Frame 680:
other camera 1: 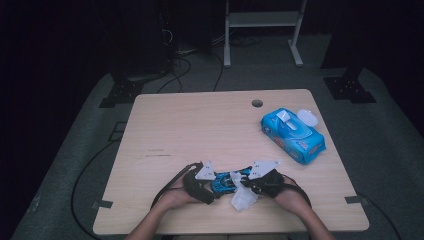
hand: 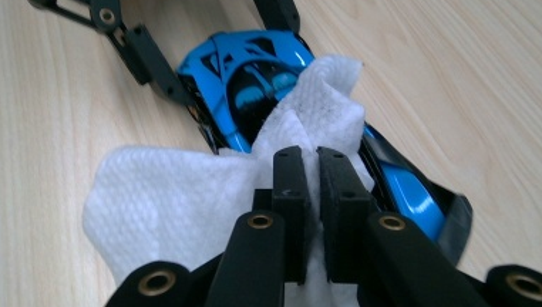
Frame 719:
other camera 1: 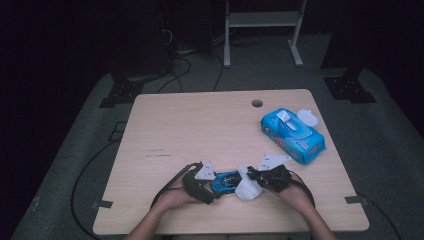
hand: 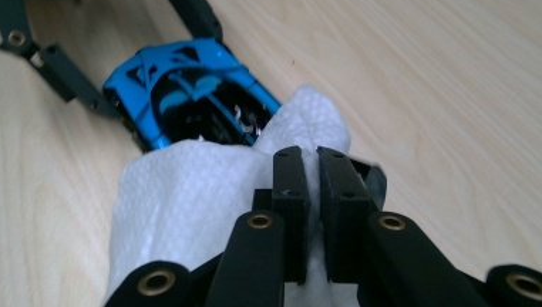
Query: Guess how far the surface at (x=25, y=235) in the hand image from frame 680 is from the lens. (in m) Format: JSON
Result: {"estimate_m": 0.125}
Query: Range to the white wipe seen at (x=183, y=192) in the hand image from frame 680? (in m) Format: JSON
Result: {"estimate_m": 0.094}
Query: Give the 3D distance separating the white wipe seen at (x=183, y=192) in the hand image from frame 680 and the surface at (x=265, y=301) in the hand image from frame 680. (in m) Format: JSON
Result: {"estimate_m": 0.055}
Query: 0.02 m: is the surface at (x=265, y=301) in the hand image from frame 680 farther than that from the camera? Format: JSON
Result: {"estimate": true}
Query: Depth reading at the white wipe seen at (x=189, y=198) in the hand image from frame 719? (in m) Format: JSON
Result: {"estimate_m": 0.091}
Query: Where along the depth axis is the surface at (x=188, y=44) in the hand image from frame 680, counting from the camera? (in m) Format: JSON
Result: {"estimate_m": 0.179}
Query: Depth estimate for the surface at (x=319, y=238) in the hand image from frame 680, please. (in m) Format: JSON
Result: {"estimate_m": 0.081}
